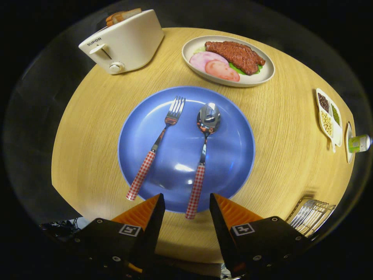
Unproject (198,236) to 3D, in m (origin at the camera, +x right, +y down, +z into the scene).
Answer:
(0.022, 0.213, 0.175)

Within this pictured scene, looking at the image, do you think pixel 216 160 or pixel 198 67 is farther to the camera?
pixel 198 67

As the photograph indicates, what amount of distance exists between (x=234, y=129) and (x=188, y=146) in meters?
0.079

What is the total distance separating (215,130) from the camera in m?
0.184

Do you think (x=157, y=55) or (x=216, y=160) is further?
(x=157, y=55)

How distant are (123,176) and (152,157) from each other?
6.1cm

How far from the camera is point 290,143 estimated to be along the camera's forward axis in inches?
7.25

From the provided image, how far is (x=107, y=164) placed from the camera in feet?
0.715

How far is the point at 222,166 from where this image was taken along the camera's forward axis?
0.615 ft

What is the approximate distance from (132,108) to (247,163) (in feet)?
0.761

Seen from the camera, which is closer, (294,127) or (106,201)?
(294,127)

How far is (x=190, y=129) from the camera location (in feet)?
0.671

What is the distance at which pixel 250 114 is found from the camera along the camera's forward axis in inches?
8.03

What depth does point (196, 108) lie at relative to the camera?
0.680 feet

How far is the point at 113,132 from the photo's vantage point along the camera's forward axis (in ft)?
0.738

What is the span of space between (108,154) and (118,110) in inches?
4.15

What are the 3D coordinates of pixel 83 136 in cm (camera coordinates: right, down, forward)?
(-25.3, -1.3, 23.5)
